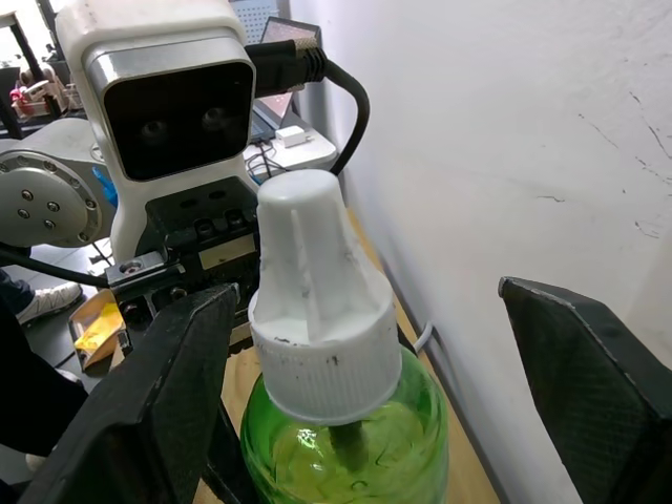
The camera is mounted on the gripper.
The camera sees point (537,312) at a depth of 3.4 inches.
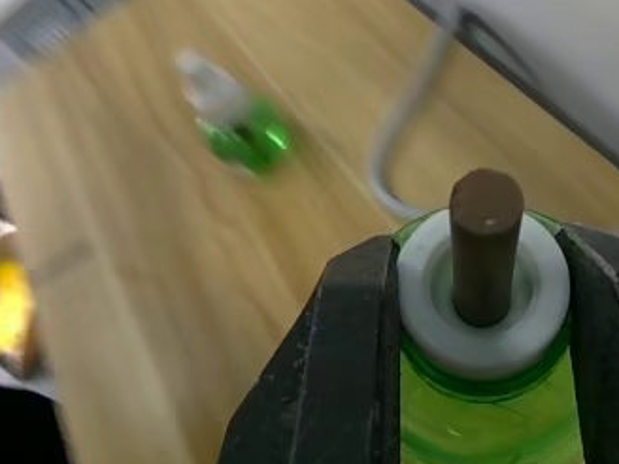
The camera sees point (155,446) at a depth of 14.7 inches.
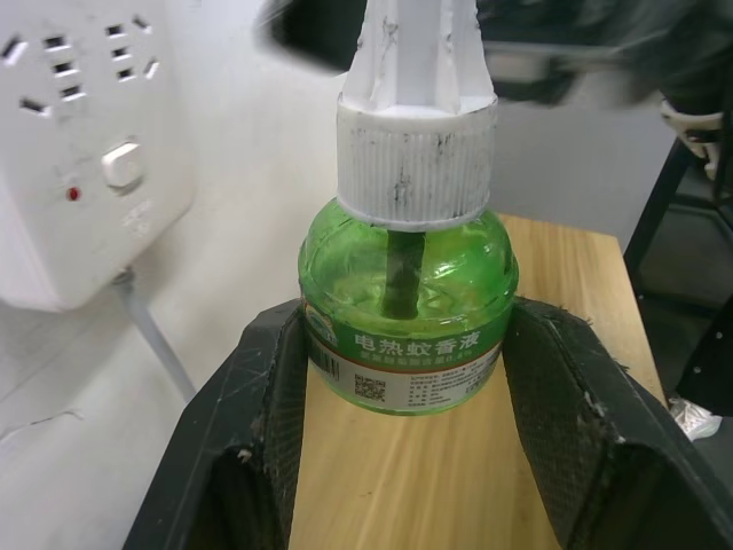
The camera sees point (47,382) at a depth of 6.8 inches.
